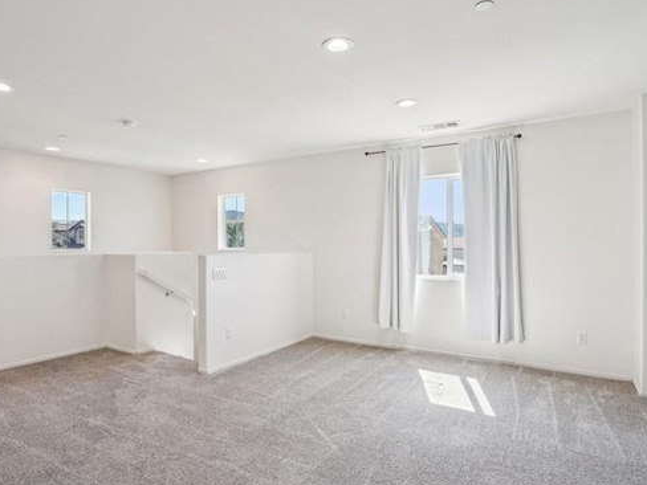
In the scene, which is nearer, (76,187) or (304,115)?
(304,115)

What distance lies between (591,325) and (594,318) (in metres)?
0.07

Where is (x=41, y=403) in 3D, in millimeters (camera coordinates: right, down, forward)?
(-2436, 1389, 3286)

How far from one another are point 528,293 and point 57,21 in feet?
15.7

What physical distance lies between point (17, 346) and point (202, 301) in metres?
2.26

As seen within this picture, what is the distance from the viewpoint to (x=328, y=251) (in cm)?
577

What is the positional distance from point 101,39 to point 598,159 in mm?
4553

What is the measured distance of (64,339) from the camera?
15.5 feet

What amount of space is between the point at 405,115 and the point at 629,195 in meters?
2.32

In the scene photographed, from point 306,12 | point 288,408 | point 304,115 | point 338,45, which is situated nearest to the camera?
point 306,12

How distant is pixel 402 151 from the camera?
16.9 ft

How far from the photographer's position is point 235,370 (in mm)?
4225

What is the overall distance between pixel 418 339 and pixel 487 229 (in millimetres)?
1624

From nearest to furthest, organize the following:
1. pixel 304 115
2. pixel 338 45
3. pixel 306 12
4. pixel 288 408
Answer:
1. pixel 306 12
2. pixel 338 45
3. pixel 288 408
4. pixel 304 115

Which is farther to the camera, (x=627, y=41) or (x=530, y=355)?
(x=530, y=355)

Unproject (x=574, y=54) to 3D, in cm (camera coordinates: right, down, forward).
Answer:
(172, -129, 282)

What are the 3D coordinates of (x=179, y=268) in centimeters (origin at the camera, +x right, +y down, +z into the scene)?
(-207, 37, 557)

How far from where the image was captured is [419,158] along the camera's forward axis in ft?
16.6

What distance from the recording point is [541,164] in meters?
4.43

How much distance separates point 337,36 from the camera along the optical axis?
245 cm

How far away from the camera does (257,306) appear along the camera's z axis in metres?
4.85

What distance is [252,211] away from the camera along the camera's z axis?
6490mm

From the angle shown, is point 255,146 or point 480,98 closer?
point 480,98
